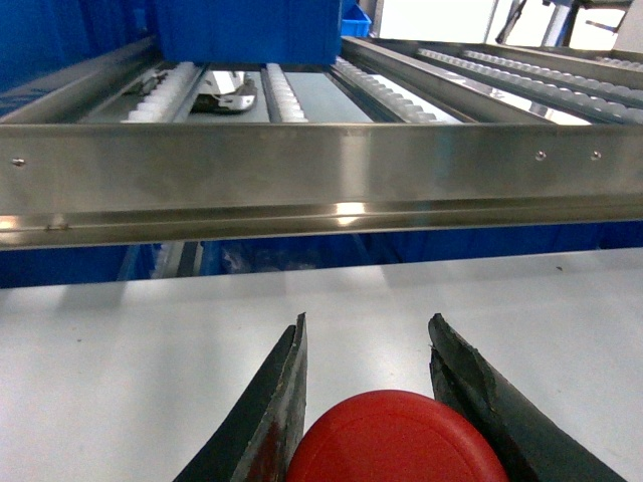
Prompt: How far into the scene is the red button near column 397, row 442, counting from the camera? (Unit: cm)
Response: 6.4 cm

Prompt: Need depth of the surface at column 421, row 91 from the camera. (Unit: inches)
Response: 24.7 in

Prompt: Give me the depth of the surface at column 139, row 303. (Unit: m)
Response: 0.391 m

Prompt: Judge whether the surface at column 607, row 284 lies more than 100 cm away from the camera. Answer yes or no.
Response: no

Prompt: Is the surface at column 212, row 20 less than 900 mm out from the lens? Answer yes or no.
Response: yes

